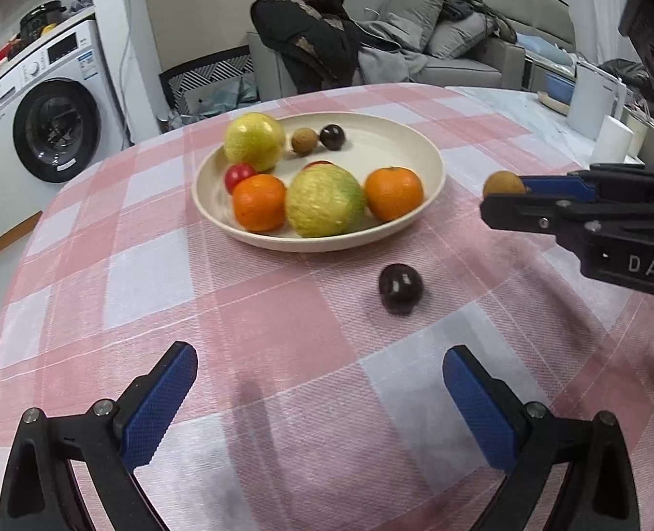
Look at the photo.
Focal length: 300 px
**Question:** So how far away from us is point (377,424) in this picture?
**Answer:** 11.7 cm

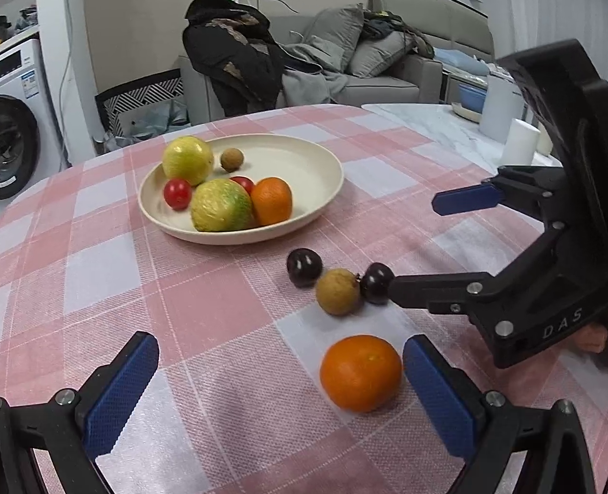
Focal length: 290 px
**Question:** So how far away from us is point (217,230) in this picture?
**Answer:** 19.6 cm

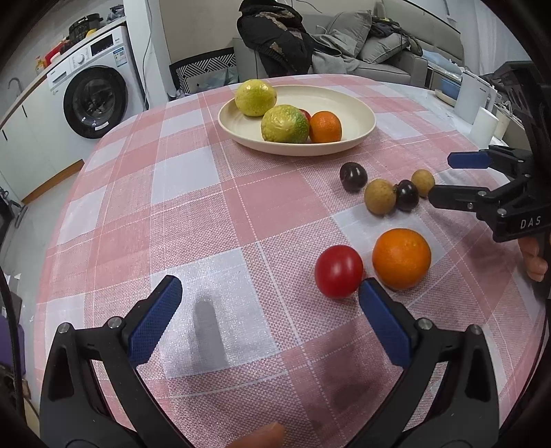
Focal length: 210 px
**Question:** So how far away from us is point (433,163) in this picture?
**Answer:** 19.8 cm

